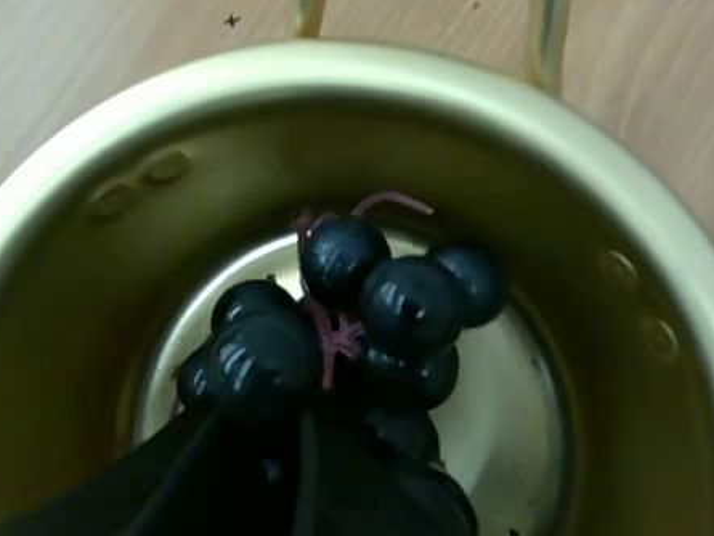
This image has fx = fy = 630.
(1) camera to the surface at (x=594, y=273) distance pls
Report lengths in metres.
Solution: Looks like 0.134 m.
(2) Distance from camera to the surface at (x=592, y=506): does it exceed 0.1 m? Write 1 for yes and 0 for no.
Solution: 1
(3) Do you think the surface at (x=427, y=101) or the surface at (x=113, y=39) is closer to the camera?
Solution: Should be the surface at (x=427, y=101).
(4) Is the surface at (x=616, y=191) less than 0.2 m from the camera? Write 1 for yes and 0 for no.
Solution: 1
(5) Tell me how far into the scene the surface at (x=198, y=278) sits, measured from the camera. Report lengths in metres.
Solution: About 0.180 m from the camera.
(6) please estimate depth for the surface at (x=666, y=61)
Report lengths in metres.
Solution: I'd say 0.189 m.
